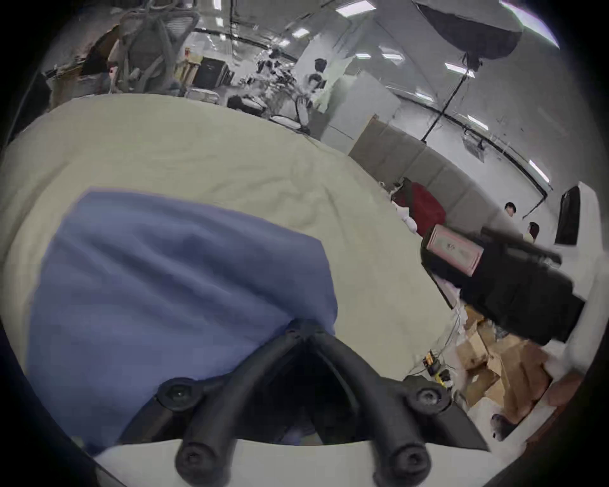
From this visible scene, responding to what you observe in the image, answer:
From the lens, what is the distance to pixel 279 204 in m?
0.280

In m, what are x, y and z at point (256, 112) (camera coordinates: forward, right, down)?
(2.763, -0.929, -2.511)

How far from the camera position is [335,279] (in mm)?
225

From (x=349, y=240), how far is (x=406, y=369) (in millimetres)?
225

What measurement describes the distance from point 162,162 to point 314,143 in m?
0.859

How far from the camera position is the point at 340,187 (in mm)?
506

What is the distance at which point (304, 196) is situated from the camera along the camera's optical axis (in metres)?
0.340

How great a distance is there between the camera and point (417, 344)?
8.40 inches

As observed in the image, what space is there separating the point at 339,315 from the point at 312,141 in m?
0.940

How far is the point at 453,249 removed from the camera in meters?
0.097

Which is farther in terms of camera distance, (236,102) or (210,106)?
(236,102)

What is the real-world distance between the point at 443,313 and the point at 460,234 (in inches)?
14.19

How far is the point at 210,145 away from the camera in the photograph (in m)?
0.314

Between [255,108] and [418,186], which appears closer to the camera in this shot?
[418,186]

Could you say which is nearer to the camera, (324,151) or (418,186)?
(418,186)

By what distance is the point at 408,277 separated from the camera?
1.110 ft

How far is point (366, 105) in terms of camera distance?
238.8cm

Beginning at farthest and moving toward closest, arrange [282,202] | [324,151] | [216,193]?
[324,151] > [282,202] > [216,193]

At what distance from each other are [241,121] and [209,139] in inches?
13.73

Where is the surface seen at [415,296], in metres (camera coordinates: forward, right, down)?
(0.302, 0.217, 0.103)

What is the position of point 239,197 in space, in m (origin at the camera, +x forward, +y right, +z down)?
(0.240, -0.093, -0.067)

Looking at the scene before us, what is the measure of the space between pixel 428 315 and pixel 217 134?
0.634m

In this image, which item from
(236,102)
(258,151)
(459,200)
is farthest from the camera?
(236,102)
